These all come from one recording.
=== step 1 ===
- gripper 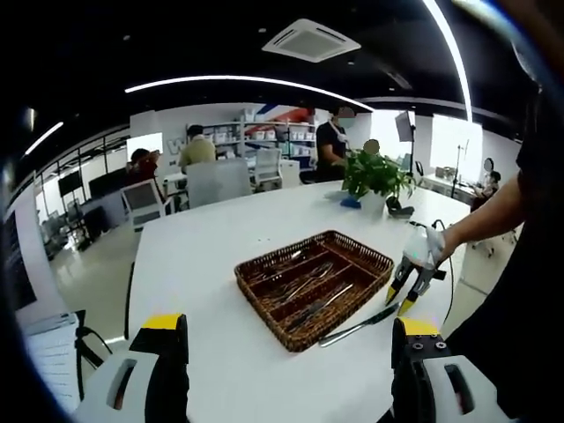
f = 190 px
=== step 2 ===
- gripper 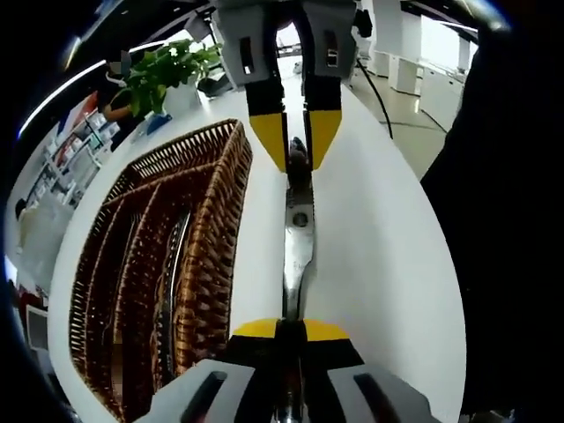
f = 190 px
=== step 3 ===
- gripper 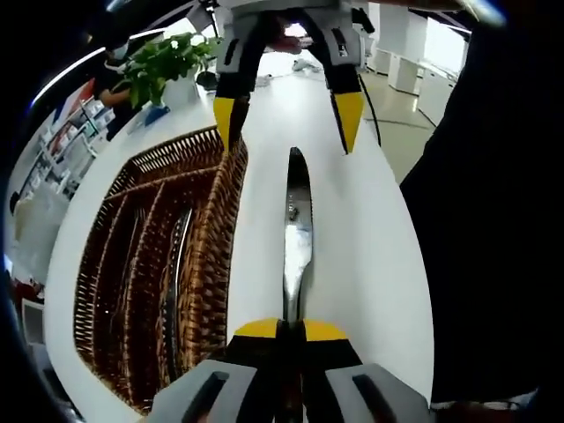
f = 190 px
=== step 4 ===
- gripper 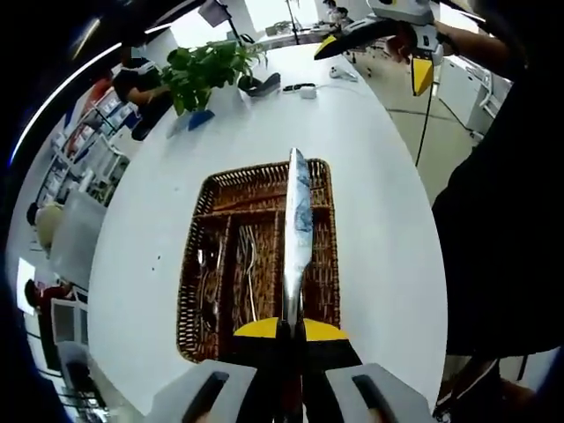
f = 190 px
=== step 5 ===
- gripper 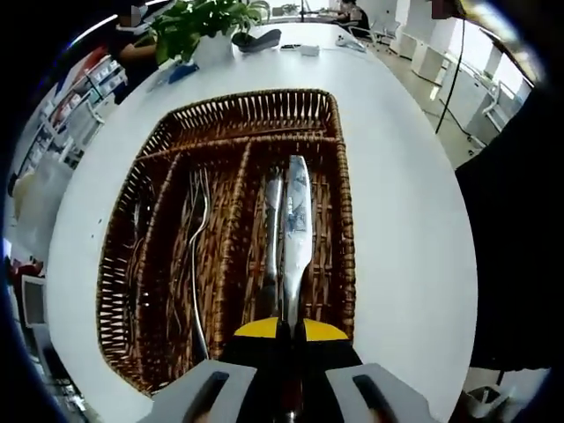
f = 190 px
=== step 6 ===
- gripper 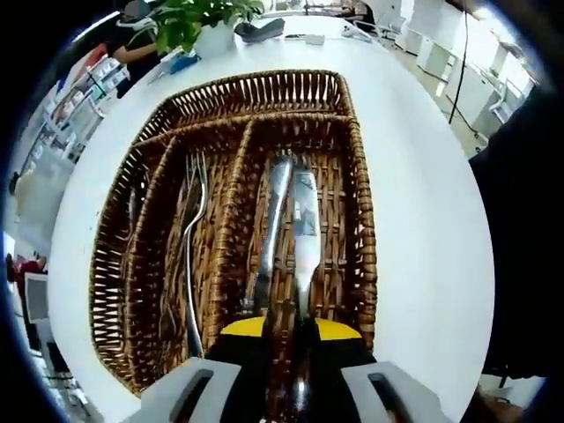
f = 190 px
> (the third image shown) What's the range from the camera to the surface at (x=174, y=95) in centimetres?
approx. 42.3 cm
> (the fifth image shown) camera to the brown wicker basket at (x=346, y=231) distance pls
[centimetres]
approx. 11.8 cm
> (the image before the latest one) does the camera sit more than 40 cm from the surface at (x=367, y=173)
nope
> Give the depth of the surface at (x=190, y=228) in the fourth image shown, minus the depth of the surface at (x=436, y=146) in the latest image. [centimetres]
13.0 cm
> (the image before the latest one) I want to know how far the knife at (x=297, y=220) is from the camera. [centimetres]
approx. 13.4 cm
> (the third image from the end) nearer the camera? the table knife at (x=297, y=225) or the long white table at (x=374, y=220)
the table knife
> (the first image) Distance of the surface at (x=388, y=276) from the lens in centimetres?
approx. 42.8 cm
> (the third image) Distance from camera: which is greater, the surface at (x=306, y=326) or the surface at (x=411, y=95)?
the surface at (x=411, y=95)
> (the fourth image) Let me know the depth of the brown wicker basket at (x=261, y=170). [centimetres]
approx. 33.9 cm
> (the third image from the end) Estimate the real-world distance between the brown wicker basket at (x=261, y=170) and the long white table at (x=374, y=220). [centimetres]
approx. 22.7 cm
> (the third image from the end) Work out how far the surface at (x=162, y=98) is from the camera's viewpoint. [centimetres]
approx. 77.9 cm
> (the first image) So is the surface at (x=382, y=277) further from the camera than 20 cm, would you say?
yep
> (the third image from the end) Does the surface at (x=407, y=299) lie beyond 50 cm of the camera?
nope
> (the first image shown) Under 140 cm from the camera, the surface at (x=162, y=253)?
yep
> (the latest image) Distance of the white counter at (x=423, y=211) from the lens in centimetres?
approx. 14.9 cm
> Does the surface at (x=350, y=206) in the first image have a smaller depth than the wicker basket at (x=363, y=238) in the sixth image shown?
nope
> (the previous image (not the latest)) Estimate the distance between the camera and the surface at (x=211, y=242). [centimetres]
approx. 17.0 cm
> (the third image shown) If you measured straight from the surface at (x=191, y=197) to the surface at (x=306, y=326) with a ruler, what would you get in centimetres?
approx. 19.7 cm
